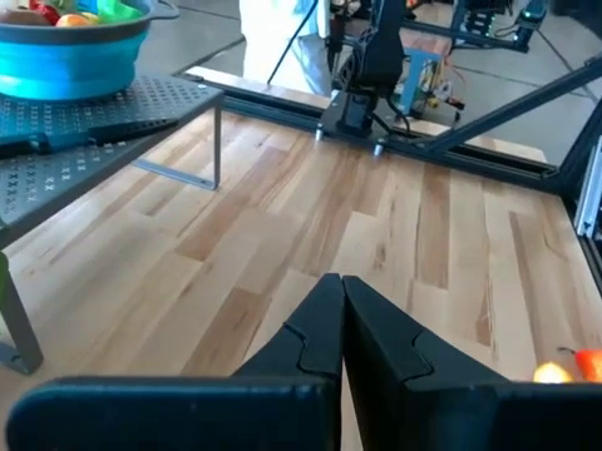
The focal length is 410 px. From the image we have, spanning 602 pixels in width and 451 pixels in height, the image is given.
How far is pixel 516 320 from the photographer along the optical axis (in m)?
0.433

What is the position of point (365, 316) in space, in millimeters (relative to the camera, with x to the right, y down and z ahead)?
(13, 18, 80)

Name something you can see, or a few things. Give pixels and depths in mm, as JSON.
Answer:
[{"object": "wooden table", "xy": [400, 238], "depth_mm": 522}, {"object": "perforated metal stand", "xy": [85, 119], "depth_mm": 378}]

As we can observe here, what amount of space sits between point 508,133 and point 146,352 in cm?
317.4

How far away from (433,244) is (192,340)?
32.1 centimetres

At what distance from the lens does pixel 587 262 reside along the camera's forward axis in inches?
20.99

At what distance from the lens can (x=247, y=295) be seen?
0.413 metres

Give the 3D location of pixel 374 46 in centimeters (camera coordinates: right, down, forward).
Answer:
(11.2, -27.2, 61.7)

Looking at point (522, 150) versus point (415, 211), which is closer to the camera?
point (415, 211)

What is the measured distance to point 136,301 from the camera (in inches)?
15.32

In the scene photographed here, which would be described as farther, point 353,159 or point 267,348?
point 353,159

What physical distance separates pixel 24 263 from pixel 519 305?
0.531 metres

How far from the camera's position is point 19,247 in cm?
42.4

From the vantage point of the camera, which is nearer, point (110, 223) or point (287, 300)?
point (287, 300)

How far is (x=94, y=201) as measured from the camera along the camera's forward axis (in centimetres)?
50.1

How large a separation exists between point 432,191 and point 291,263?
290 millimetres

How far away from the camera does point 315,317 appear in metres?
0.079

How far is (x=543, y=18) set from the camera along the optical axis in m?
1.496
